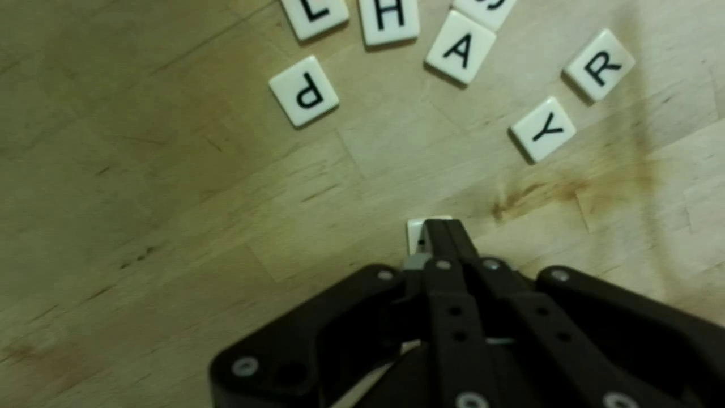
i need the depth for the small square off-white letter tile at (416, 232)
Answer:
17.5 cm
What is the direct line distance between point (81, 150) and point (37, 81)?
Answer:
2.6 cm
From the camera, how far is point (575, 328)?
Answer:
9.1 cm
How far is point (129, 140) from me, looking through this camera?
Answer:
15.2 cm
